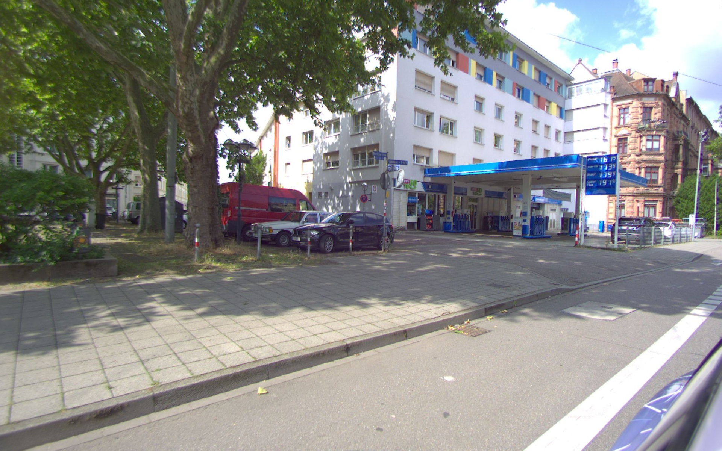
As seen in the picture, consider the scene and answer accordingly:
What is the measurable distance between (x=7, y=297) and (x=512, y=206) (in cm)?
3825

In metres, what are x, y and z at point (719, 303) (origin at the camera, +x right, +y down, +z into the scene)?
(6.88, 1.50, 7.06)

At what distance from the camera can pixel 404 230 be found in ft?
89.4

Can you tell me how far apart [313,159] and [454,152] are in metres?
12.8

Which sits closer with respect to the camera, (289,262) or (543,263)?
(289,262)

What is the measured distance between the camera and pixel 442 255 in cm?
1274

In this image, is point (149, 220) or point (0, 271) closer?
point (0, 271)

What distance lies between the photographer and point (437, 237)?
23593mm

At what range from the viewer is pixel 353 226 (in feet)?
42.9

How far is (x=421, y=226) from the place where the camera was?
28899mm

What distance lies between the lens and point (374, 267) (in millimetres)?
9646

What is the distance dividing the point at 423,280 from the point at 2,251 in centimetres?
805

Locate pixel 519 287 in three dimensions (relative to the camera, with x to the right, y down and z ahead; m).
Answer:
(3.51, 1.36, 8.01)

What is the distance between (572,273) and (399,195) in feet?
58.7

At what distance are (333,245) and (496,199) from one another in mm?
28505

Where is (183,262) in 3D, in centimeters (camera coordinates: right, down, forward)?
(-400, 92, 866)

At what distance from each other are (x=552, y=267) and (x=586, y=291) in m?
2.72

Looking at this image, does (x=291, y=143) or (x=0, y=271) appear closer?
(x=0, y=271)

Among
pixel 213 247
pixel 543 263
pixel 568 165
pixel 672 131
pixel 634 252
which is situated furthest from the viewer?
pixel 672 131

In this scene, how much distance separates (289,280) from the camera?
7.39 m

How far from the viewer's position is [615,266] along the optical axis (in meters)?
12.1

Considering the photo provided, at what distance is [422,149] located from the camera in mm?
29591

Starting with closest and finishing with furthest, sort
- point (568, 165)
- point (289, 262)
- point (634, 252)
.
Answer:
point (289, 262)
point (634, 252)
point (568, 165)
